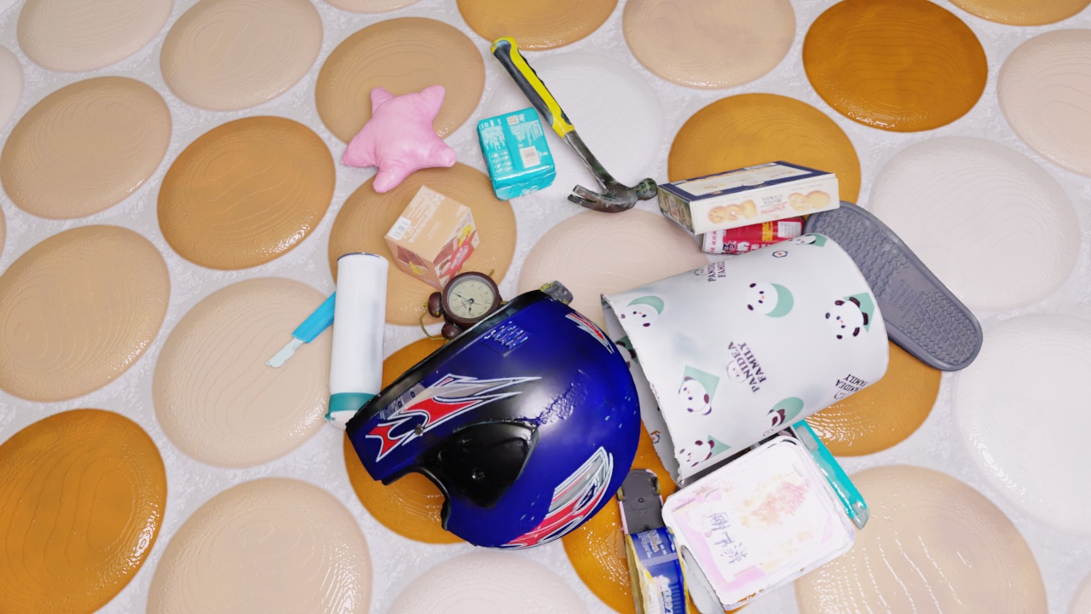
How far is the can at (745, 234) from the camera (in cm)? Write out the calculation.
Opposite edges: (700, 247), (803, 229)
Real span parallel to the image plane ≈ 13.9 cm
Span in the image = √((803 - 700)² + (247 - 229)²) = 105 px
Focal length ≈ 780 px
Distance from the camera = focal length × real span / span in the image = 780 × 13.9 / 105 = 103.3 cm
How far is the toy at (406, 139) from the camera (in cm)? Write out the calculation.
Opposite edges: (342, 156), (456, 156)
Real span parallel to the image plane ≈ 16.7 cm
Span in the image = 456 - 342 = 114 px
Distance from the camera = focal length × real span / span in the image = 780 × 16.7 / 114 = 114.3 cm
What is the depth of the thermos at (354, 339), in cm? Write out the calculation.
Opposite edges: (353, 253), (343, 426)
Real span parallel to the image plane ≈ 22.2 cm
Span in the image = √((353 - 343)² + (426 - 253)²) = 173 px
Distance from the camera = focal length × real span / span in the image = 780 × 22.2 / 173 = 100.1 cm
